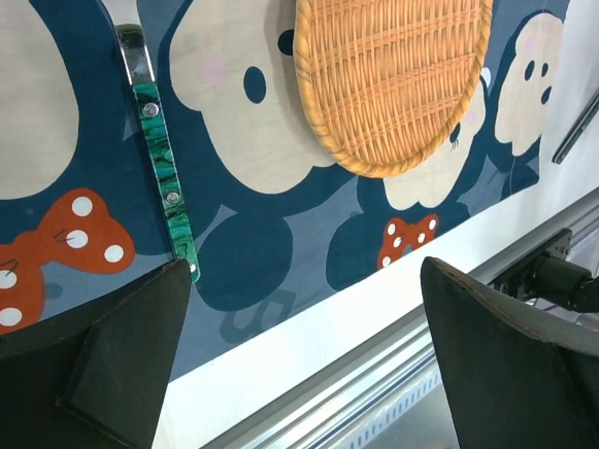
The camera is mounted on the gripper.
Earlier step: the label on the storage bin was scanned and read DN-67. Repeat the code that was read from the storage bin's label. DN-67
How far is the surface at (427, 52) beyond the surface at (592, 432) as seen from the camera? Report lengths in cm. Return JSON. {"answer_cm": 21.9}
Please tell me the depth of the green-handled utensil near (164, 175) as seen from the camera. Report lengths in cm. Return JSON. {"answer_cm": 20.2}
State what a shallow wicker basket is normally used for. Holding or serving small items, such as bread or fruit
Work out how far the surface at (537, 421) is from the camera's viewpoint. Report lengths in cm. Return JSON. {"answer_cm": 7.5}
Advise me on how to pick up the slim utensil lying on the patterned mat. Grip it across the narrow width of its green handle, then lift it straight up off the mat.
does the surface at (9, 165) sit further than 10 centimetres away from the lens
Return JSON. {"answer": true}
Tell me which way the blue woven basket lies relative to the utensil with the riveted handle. The woven basket is tan rather than blue, and it lies to the right of that utensil in the image.
